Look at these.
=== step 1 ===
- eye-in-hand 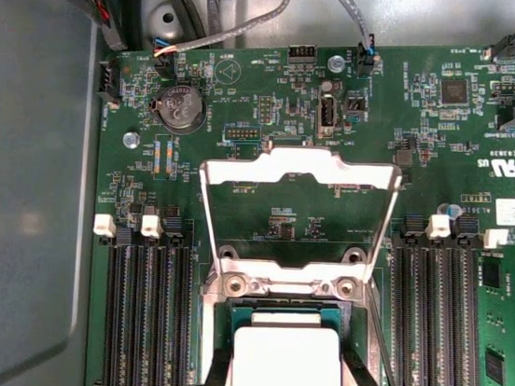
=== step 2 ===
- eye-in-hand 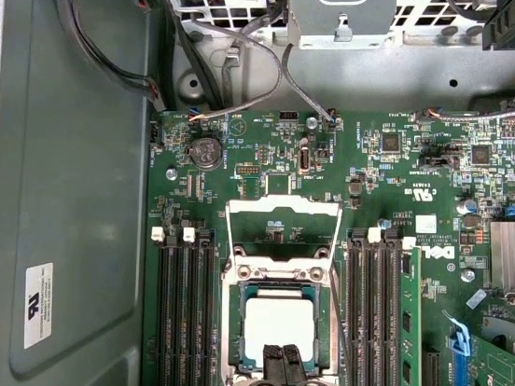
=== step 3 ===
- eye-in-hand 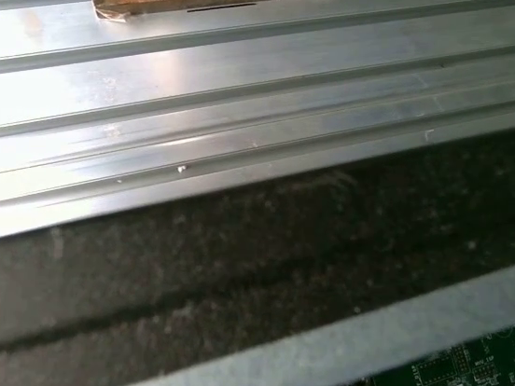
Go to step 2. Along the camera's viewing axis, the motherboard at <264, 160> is 250 millimetres out.
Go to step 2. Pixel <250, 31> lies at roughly 262 millimetres from the camera.
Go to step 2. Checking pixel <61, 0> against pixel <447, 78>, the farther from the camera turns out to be pixel <447, 78>.
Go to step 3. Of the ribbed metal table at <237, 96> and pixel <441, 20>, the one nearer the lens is the ribbed metal table at <237, 96>.
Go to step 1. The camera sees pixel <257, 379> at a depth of 137 millimetres.
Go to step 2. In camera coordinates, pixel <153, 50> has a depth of 261 millimetres.
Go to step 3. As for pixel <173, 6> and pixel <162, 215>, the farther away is pixel <173, 6>.
